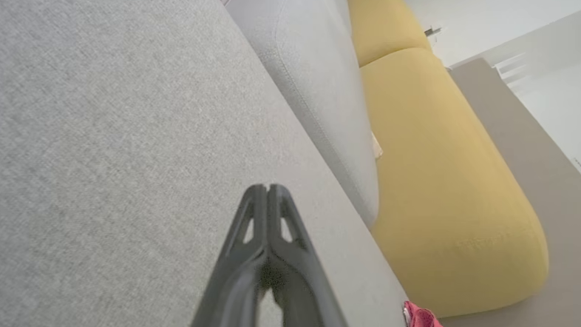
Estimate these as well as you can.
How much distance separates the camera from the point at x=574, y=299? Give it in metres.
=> 0.919 metres
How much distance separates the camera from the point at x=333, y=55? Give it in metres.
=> 0.953 metres
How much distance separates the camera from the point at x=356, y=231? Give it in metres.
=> 0.496 metres
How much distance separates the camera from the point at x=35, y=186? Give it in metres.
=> 0.139 metres
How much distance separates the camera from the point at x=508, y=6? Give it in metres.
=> 2.140 metres
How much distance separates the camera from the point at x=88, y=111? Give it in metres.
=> 0.171 metres
